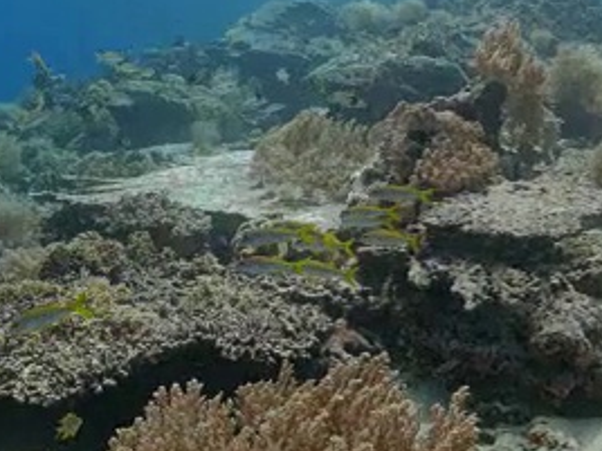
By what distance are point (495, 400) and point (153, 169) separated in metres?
9.83

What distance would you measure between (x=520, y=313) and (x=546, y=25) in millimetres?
19991

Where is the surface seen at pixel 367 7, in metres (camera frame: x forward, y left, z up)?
(30.46, -2.21, 7.40)

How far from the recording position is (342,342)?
21.9 ft

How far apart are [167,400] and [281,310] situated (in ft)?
6.25

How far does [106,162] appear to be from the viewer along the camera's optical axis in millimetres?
16575

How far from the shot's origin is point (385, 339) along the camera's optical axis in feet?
23.1

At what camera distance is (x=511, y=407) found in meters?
6.21

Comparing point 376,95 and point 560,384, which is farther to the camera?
point 376,95

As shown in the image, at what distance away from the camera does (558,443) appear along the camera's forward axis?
5666 millimetres

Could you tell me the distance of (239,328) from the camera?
21.4 feet

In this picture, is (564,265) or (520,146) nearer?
(564,265)

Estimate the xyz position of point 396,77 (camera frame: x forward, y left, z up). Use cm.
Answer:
(1549, -162, 255)

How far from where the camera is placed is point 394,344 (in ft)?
22.9

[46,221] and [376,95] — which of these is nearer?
[46,221]

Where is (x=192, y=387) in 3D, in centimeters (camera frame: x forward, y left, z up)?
(477, 59, -87)

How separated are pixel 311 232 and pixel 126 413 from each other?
6.64 ft

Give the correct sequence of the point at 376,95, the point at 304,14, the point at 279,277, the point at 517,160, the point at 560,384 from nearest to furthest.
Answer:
the point at 560,384
the point at 279,277
the point at 517,160
the point at 376,95
the point at 304,14

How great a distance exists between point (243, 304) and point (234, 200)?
13.1 feet

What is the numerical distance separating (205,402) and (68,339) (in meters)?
2.20

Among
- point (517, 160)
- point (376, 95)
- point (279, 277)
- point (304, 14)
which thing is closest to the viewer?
point (279, 277)

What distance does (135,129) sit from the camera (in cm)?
2162

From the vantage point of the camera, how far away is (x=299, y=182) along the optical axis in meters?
10.9
